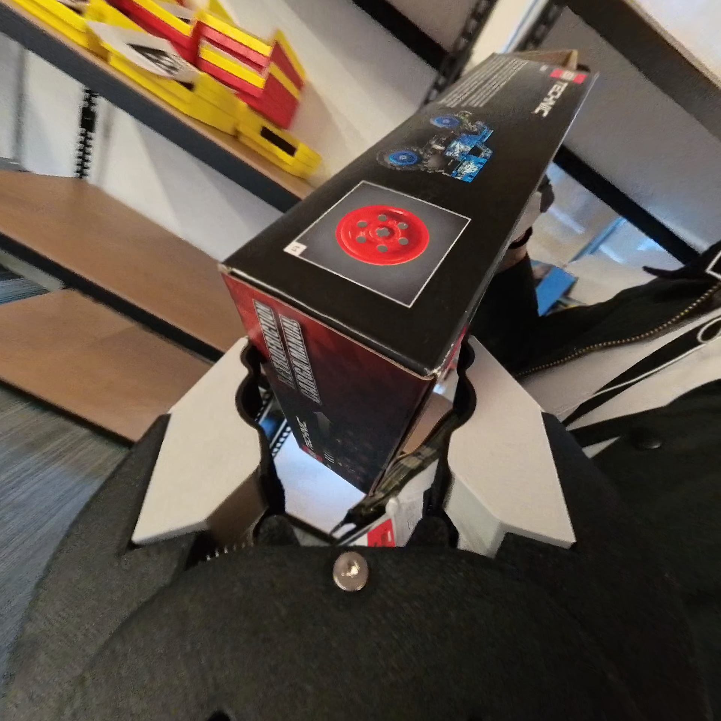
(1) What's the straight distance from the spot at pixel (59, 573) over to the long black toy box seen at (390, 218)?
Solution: 4.6 in.
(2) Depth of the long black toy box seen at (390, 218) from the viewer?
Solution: 4.1 in.
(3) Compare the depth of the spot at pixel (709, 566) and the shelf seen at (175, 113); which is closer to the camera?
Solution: The spot at pixel (709, 566).
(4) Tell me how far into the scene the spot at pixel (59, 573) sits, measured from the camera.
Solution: 2.1 in.
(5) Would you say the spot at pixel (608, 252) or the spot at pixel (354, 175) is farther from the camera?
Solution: The spot at pixel (608, 252).
